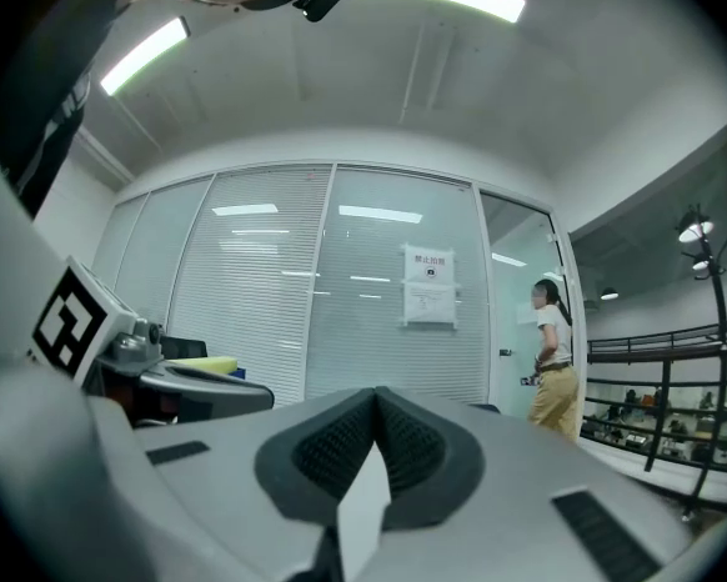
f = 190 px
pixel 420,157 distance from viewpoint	53.9 inches.
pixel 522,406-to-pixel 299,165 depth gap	14.2 inches.
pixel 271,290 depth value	41.8 inches.
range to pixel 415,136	56.6 inches.
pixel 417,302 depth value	41.4 inches.
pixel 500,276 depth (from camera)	45.9 inches.
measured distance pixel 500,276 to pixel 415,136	57.4 inches.
